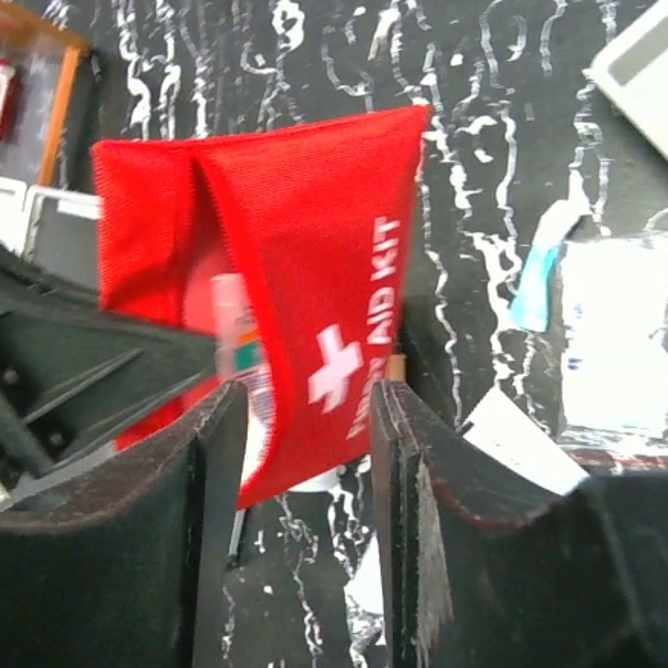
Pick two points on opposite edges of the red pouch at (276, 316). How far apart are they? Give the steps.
Real size ~ 13.9 cm
Opposite edges: (256, 135), (295, 483)
Size in the image = sqrt((295 - 256)**2 + (483 - 135)**2) = 350 px
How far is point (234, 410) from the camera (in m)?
0.128
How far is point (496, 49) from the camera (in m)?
0.370
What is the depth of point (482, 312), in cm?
36.6
